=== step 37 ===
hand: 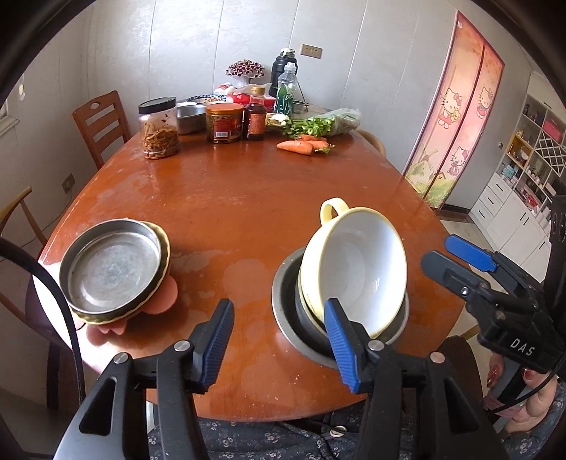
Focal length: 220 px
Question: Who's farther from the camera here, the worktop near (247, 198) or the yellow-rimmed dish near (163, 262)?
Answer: The worktop.

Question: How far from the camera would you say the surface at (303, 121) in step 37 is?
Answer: Approximately 55.8 centimetres.

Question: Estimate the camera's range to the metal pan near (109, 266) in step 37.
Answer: Approximately 19.9 centimetres.

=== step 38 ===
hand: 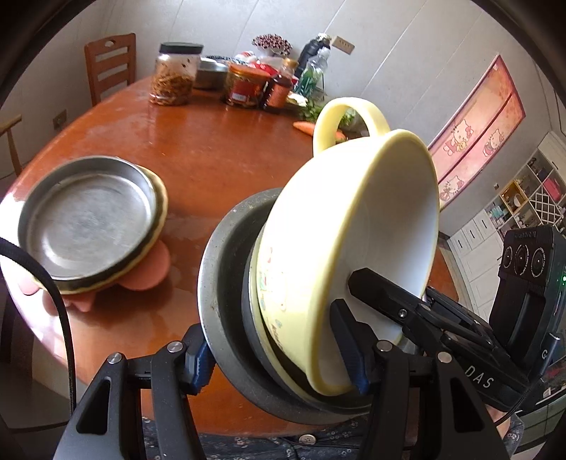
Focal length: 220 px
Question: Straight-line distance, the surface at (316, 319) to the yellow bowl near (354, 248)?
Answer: Approximately 7.6 centimetres.

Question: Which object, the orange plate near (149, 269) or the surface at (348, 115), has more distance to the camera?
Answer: The surface at (348, 115).

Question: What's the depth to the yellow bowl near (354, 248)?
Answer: Approximately 12.6 centimetres.

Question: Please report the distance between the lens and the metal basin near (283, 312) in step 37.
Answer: Approximately 18.1 centimetres.

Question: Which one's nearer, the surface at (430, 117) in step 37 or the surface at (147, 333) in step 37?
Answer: The surface at (147, 333) in step 37.

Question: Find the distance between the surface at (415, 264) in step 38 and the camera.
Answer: Approximately 11.9 centimetres.

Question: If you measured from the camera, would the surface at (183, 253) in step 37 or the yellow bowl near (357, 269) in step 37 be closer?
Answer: The yellow bowl near (357, 269) in step 37.

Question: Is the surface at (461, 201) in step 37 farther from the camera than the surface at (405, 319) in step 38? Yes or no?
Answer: Yes.

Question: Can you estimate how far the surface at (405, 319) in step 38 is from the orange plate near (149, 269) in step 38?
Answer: Approximately 17.1 centimetres.

